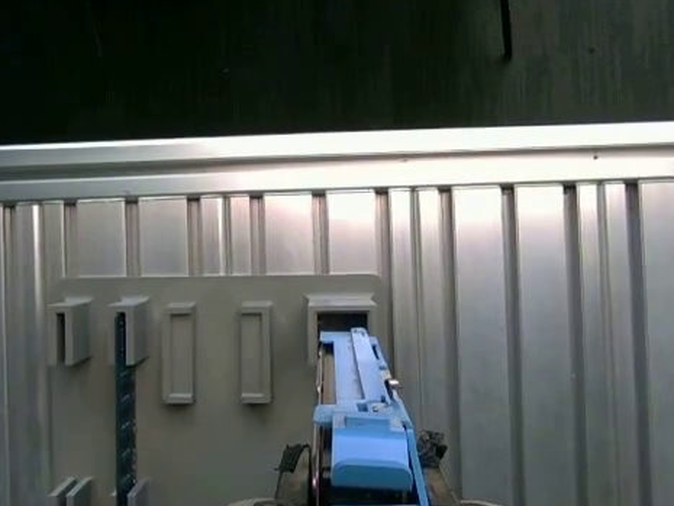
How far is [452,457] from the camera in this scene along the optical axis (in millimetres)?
368

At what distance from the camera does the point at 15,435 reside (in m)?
0.36

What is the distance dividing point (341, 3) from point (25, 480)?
1056 mm

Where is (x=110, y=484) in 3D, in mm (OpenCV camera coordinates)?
(-138, 142, 352)

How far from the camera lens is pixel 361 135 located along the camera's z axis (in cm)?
35.8

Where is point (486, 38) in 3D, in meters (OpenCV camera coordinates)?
(0.307, -0.441, 1.163)

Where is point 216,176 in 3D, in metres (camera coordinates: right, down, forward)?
(-0.076, -0.048, 0.358)

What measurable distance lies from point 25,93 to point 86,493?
106.6 centimetres

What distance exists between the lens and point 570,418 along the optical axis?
368 mm

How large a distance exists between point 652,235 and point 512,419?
147 mm

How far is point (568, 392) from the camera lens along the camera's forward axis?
368mm

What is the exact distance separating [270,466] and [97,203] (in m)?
0.20

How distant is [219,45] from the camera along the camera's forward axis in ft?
3.81

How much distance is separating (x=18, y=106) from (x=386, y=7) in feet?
2.60

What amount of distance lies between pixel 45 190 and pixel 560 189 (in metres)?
0.33

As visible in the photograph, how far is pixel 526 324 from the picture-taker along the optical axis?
1.201ft

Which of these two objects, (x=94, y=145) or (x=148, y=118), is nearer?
(x=94, y=145)

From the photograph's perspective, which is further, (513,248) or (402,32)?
(402,32)

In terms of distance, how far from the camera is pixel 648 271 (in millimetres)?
366

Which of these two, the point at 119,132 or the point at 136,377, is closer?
the point at 136,377

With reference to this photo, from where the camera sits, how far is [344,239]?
1.189 feet
